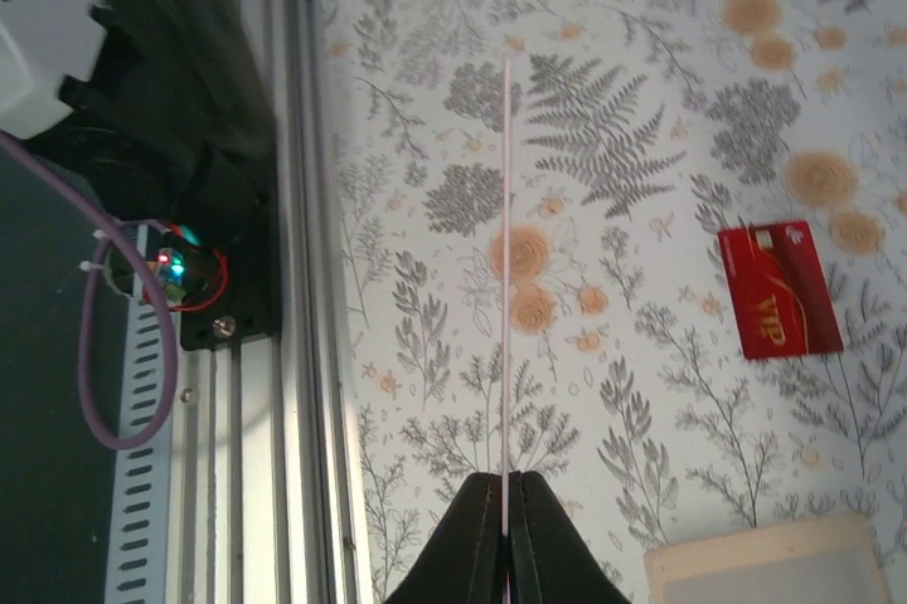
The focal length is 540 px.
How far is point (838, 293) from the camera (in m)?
0.312
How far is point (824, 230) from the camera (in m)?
0.326
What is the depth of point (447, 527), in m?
0.070
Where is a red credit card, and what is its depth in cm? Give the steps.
Pixel: (786, 320)
Edges: (765, 225), (794, 355)
Apparent size = sqrt((794 - 765)**2 + (355 - 225)**2) = 133 px
Actual size ~ 8.3 cm
Depth = focal length * actual size / apparent size = 540 * 8.3 / 133 = 33.7 cm
